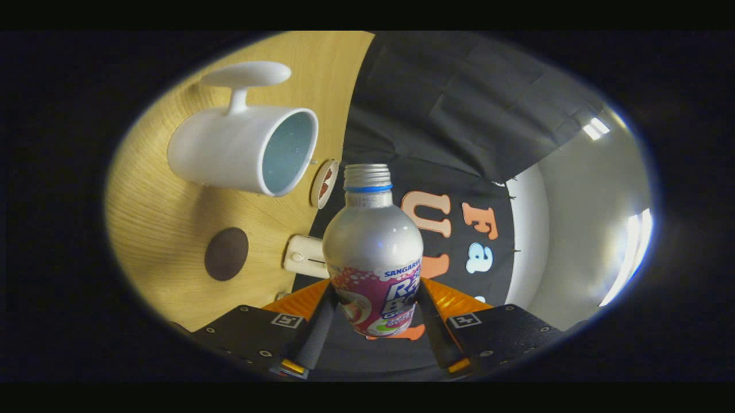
How far off is pixel (504, 233) from whoever took this picture? (in m) Number only.
1.053
Work out how far pixel (374, 288) is from the camera's viewpoint. (in m) Number only.
0.101
Pixel (412, 232) and pixel (377, 343): which one is nearer to the camera?
pixel (412, 232)
Determine whether pixel (298, 229) is positioned farther from the camera than pixel (355, 268). True or false?
true
How far is it from pixel (504, 233) over to pixel (451, 330)? (in m) Number only.
1.313
